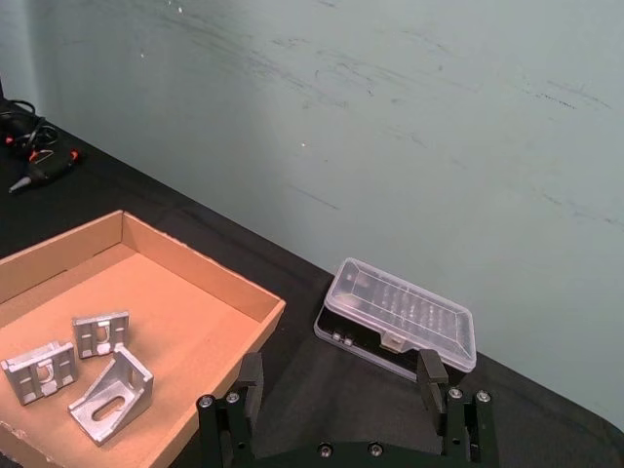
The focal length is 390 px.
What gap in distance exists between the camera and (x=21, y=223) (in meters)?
0.393

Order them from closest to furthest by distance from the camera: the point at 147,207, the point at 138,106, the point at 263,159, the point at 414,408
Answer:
the point at 414,408, the point at 147,207, the point at 263,159, the point at 138,106

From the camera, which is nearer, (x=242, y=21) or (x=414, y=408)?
(x=414, y=408)

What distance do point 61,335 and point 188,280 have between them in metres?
0.123

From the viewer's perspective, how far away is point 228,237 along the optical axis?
48.3cm

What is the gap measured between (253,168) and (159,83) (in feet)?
0.897

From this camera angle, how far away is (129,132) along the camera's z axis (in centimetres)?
89.8

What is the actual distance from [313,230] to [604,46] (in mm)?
538

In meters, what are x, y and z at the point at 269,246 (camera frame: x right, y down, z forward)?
(-0.053, 0.015, 0.495)

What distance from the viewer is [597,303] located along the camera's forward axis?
62.4cm

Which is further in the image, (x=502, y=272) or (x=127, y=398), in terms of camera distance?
(x=502, y=272)

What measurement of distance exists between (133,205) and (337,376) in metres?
0.322

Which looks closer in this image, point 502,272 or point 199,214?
point 199,214

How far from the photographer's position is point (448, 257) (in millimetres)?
700

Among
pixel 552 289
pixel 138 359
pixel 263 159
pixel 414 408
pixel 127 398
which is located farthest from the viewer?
pixel 263 159

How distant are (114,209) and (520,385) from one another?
1.685ft

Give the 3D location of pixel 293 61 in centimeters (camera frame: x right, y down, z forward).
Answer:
(-3.0, -30.5, 67.5)

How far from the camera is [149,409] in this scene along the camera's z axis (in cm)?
27.9

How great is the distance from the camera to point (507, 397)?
40.7 centimetres

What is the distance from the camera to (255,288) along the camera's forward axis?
0.370m

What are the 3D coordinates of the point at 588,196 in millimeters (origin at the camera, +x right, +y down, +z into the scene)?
(415, -58, 570)

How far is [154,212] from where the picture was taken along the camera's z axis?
480 millimetres

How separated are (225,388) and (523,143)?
0.545 metres
